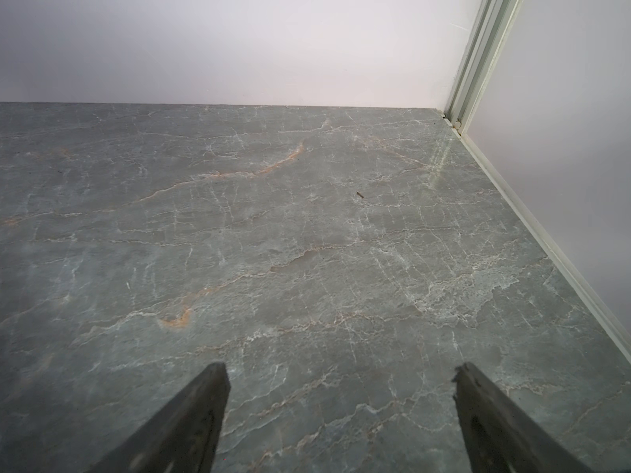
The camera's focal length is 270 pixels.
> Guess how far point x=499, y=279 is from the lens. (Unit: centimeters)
about 21.3 cm
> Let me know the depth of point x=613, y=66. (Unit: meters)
about 0.232 m
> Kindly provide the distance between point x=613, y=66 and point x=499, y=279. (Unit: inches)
about 9.3 in
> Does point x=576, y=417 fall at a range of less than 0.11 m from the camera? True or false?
false
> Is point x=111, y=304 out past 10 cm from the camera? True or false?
true
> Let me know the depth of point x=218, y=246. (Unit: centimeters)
about 23.3 cm
